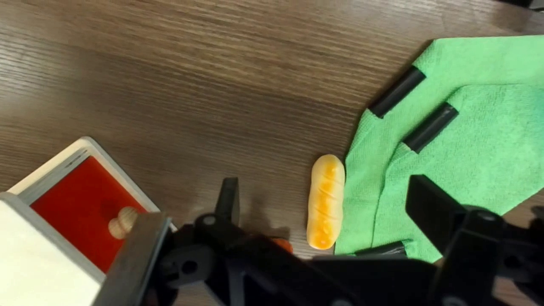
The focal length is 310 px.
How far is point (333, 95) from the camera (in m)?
0.276
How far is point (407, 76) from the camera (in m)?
0.262
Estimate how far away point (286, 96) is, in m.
0.276
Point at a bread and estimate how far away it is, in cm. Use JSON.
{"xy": [325, 202], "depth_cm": 29.3}
